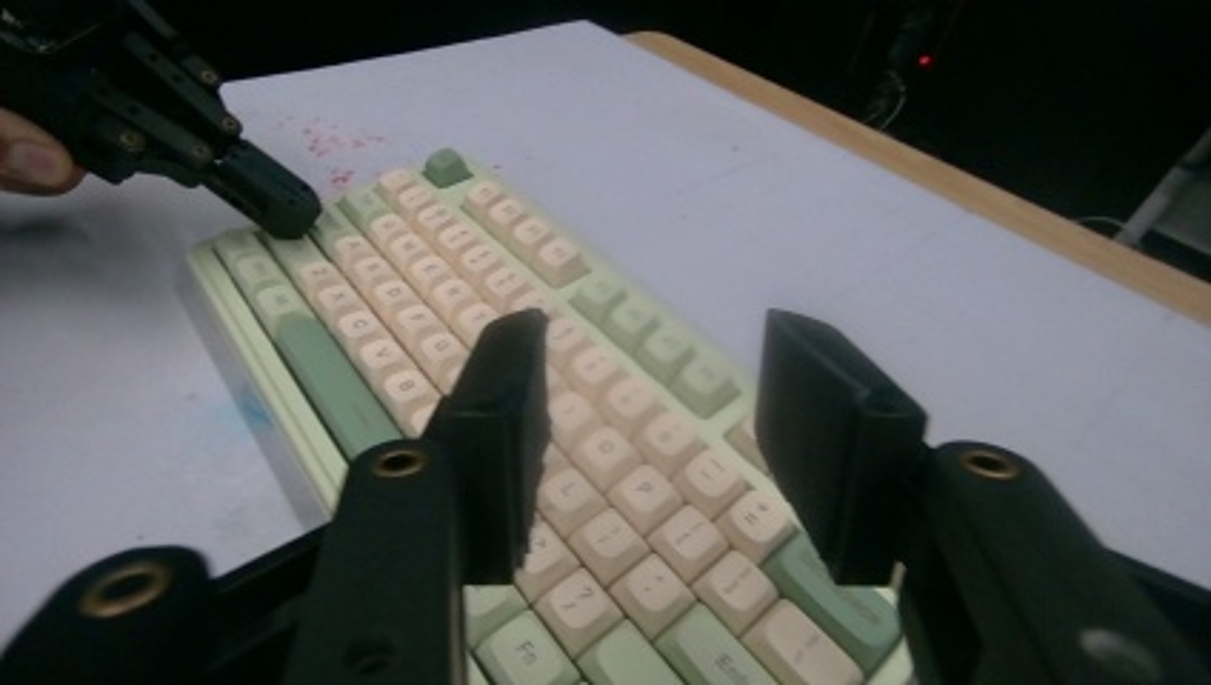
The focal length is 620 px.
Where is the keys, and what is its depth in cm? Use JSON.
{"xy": [629, 495], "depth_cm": 18.8}
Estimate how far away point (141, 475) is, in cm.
21.1
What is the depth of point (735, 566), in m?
0.174
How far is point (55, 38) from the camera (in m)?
0.214
